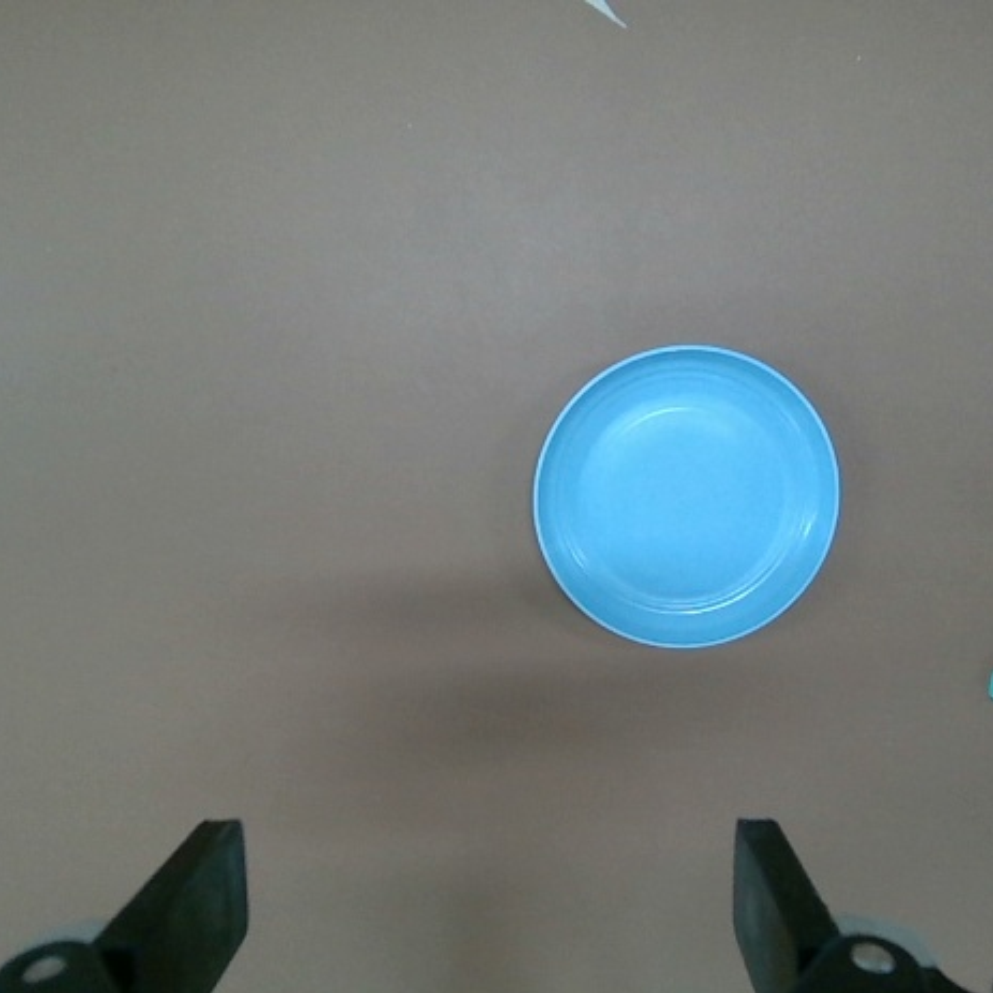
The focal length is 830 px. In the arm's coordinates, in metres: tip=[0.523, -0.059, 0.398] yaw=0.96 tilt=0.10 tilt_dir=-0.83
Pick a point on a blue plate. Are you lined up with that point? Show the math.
Blue plate: pixel (689, 466)
Where the gripper would land: (541, 510)
Offset right in the picture ≈ 0.098 m
Offset up in the picture ≈ 0.024 m
Picture right, in the arm's axes = (cos(yaw), sin(yaw)) = (cos(0.96), sin(0.96)) = (0.574, 0.819)
Picture up, in the arm's axes = (-sin(yaw), cos(yaw)) = (-0.819, 0.574)
Move = offset right × picture right + offset up × picture up = 0.098 × (0.574, 0.819) + 0.024 × (-0.819, 0.574) = (0.037, 0.094) m
Target = tip + move = (0.523, -0.059) + (0.037, 0.094) = (0.560, 0.035) m
Length of the move = √(0.037² + 0.094²) = 0.101 m
Lined up (within 0.02 m)? 0.101 ≥ 0.02, so no
